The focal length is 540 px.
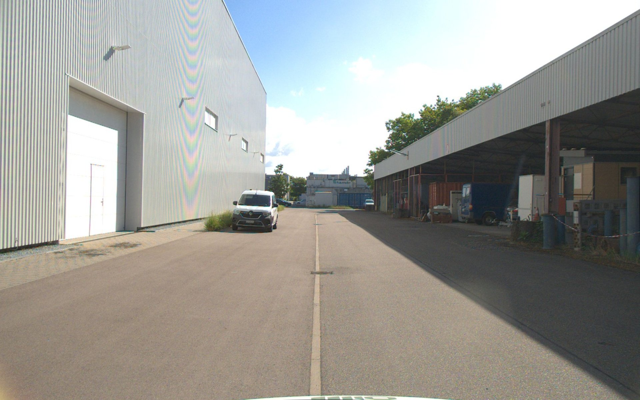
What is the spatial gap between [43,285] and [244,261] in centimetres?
523

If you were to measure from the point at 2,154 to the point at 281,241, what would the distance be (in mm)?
9725

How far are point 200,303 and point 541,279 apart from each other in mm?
6274

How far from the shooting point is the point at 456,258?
539 inches

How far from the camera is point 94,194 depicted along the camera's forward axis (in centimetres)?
1798

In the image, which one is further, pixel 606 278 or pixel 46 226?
pixel 46 226

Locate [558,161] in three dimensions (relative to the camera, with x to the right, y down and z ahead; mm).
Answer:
(7620, -1086, 17574)

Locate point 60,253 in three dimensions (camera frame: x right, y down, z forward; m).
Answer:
(-6.27, 1.29, 12.78)

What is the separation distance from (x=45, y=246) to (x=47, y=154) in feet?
7.41

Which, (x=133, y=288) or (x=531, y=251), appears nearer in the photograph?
(x=133, y=288)

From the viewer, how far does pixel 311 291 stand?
30.7 feet

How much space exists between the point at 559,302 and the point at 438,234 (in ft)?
49.6

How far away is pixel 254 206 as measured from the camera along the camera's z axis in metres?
24.1

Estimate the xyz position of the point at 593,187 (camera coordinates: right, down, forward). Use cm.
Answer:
(929, -30, 1862)

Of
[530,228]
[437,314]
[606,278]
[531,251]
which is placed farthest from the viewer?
[530,228]

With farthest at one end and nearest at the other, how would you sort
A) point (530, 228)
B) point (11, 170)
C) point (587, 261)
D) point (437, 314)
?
point (530, 228) > point (587, 261) > point (11, 170) > point (437, 314)

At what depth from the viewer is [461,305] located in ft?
25.5

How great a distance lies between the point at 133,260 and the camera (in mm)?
12213

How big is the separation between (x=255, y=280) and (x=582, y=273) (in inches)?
256

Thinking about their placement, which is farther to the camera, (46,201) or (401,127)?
(401,127)

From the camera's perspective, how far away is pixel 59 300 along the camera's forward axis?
7.55 metres

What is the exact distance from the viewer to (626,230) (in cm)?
1373

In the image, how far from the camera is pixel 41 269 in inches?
407
